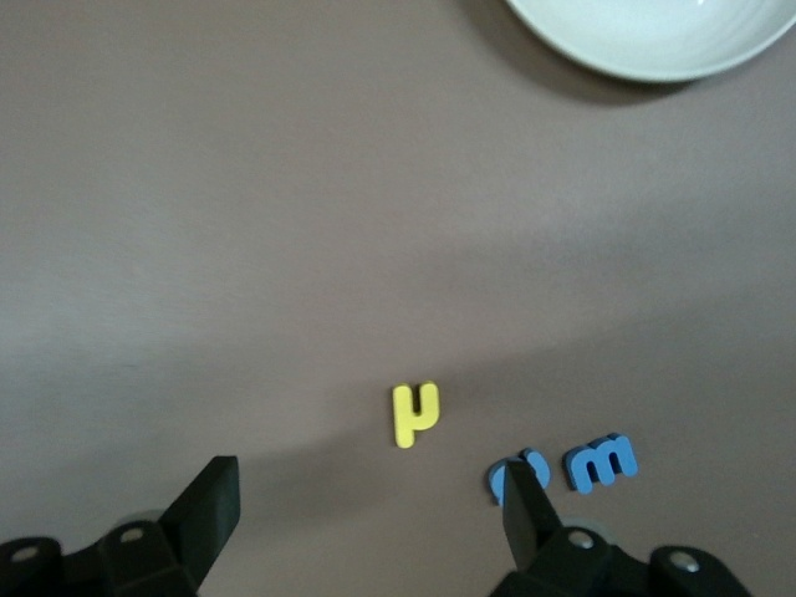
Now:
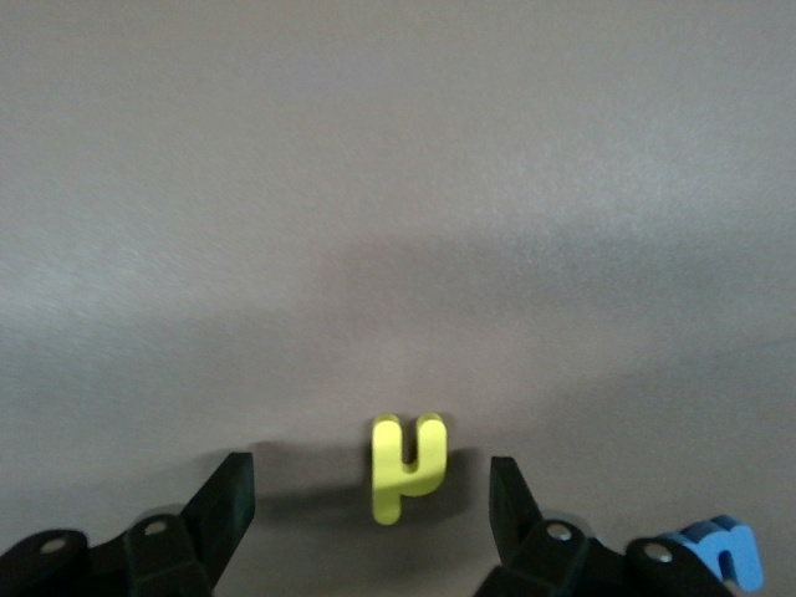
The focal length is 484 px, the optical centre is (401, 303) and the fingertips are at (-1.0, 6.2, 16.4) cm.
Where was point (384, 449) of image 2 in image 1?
[401, 402]
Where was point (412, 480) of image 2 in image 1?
[419, 420]
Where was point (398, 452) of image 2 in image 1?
[409, 403]
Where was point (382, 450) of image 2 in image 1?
[399, 403]
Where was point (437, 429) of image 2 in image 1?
[432, 390]
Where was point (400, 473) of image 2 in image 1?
[411, 416]
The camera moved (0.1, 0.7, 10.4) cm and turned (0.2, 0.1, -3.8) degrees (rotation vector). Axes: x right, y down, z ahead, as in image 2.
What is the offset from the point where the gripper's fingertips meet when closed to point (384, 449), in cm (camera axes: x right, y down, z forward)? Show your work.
Same point in image 1: (401, 402)
Lens distortion: small
Without the rotation = (401, 402) rotated by (-0.2, -0.1, 3.8) degrees = (394, 404)
Shift in y = 404 - 449 = -45 px
Pixels from centre = 404 - 303 = 101 px
Depth = (focal length * move down - pixels from centre * move ahead) / shift = (484 * 0.7 - 101 * 10.4) / (-45) = (338.8 - 1050.4) / (-45) = -711.6 / (-45) = 15.8 cm
Right of the camera = (x - centre x) * depth / focal length = (384 - 401) * 15.8 / 484 = -0.6 cm
Down from the camera = (y - centre y) * depth / focal length = (449 - 303) * 15.8 / 484 = 4.8 cm
From the fingertips = (right, down, depth) - fingertips = (-0.6, 4.8, 15.8) - (-1.0, 6.2, 16.4) = (0.4, -1.4, -0.6) cm
Between the fingers? maybe
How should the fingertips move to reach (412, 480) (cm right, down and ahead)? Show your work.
Same point in image 1: (419, 420)
Lens distortion: small
Without the rotation = (419, 420) rotated by (-0.2, -0.1, 3.8) degrees = (410, 423)
Shift in y = 423 - 480 = -57 px
Pixels from centre = 423 - 303 = 120 px
Depth = (focal length * move down - pixels from centre * move ahead) / shift = (484 * 0.7 - 120 * 10.4) / (-57) = (338.8 - 1248) / (-57) = -909.2 / (-57) = 16.0 cm
Right of the camera = (x - centre x) * depth / focal length = (412 - 401) * 16.0 / 484 = 0.4 cm
Down from the camera = (y - centre y) * depth / focal length = (480 - 303) * 16.0 / 484 = 5.9 cm
From the fingertips = (right, down, depth) - fingertips = (0.4, 5.9, 16.0) - (-1.0, 6.2, 16.4) = (1.4, -0.3, -0.4) cm
Between the fingers? yes
